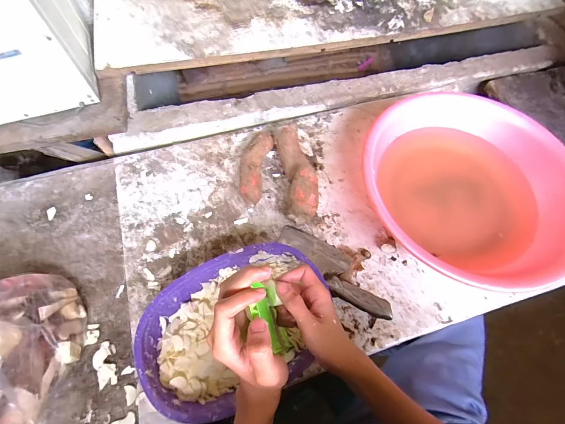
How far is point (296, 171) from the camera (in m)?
0.597
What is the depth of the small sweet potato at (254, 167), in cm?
64.5
